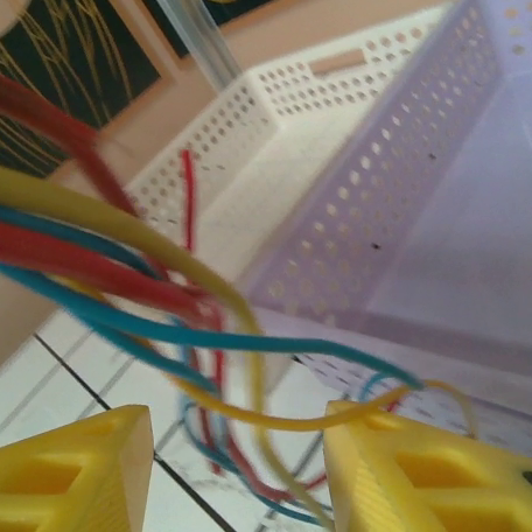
**Question:** Distance of the lilac basket at (445,240) from the gripper fingertips? Roughly is fine.
**Answer:** about 240 mm

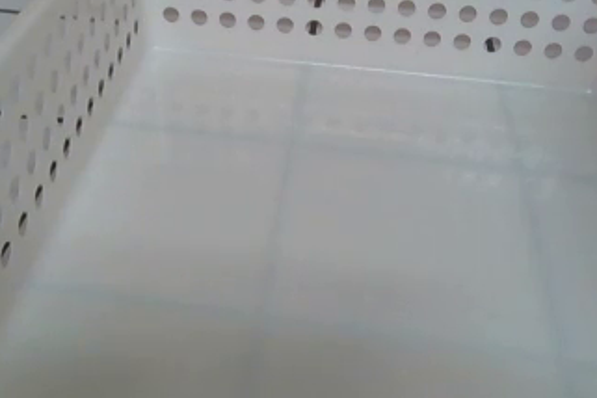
**Question:** Distance of the white basket at (543,265) from the gripper fingertips? Roughly is fine.
**Answer:** about 206 mm

